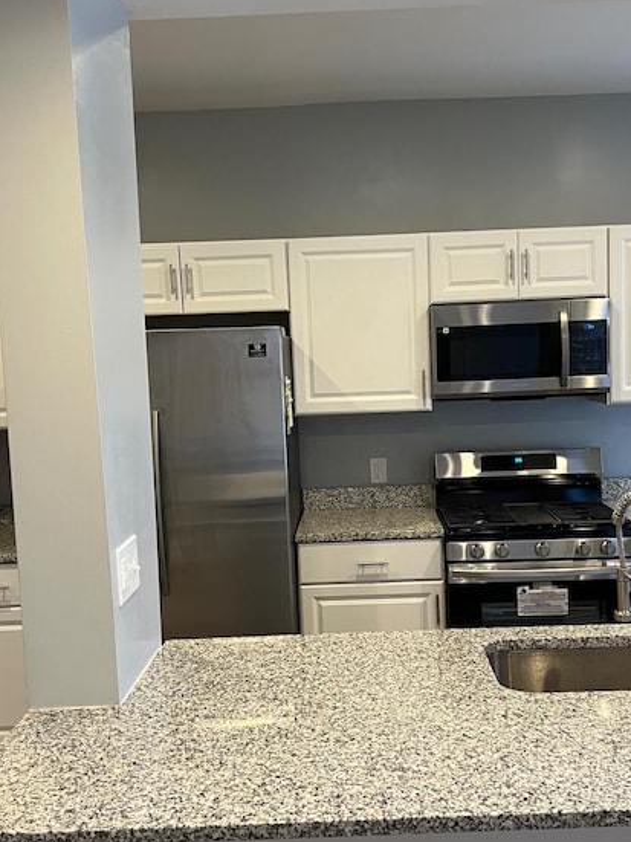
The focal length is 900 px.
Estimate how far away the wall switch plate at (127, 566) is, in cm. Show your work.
Edges: (134, 534), (118, 607)
Real size ~ 15.9 cm
Size in the image = sqrt((134 - 118)**2 + (607 - 534)**2) = 75 px
Depth = focal length * real size / size in the image = 900 * 15.9 / 75 = 190.8 cm
